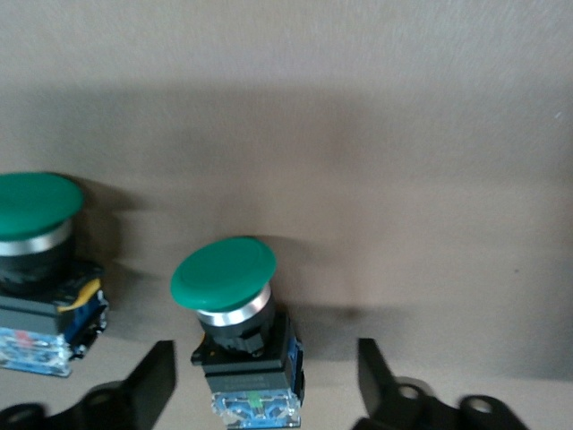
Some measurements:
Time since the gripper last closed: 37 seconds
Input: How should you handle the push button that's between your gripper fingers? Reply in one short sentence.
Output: Grip it gently by its dark body, without squeezing the clear plastic part at its base.
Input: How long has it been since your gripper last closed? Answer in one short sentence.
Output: My gripper last closed 37 seconds ago.
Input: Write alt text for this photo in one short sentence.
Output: Two green mushroom-head push buttons lie on a plain beige surface, near black gripper fingers.
Input: please estimate depth for the green button at (228, 296)
(Unit: centimetres)
Output: I'd estimate 11.5 cm.
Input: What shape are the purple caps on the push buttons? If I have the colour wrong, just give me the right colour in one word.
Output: Green
